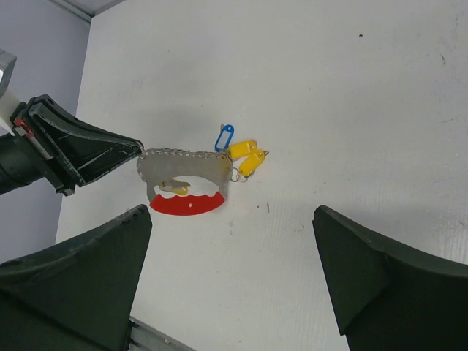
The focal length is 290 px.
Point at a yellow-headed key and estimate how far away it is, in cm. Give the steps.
Location: (256, 159)
Endpoints: (240, 174), (264, 151)
Apparent size = √((264 - 240)² + (174 - 151)²) = 33 px
Real size ≈ 4.9 cm
Depth = focal length · real size / apparent size = 290 · 4.9 / 33 = 43.1 cm
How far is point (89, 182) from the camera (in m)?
0.339
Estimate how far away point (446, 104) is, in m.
0.297
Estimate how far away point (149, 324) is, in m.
0.501
